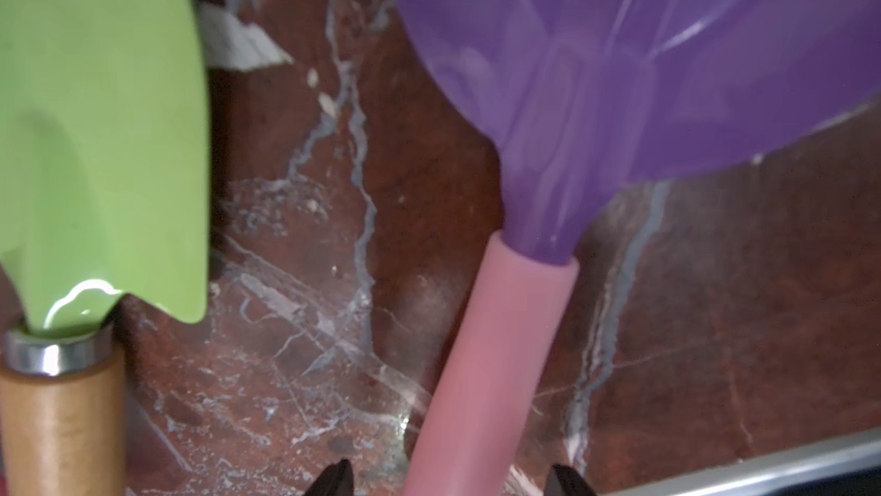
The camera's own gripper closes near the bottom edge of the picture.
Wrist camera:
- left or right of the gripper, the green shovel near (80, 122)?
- left
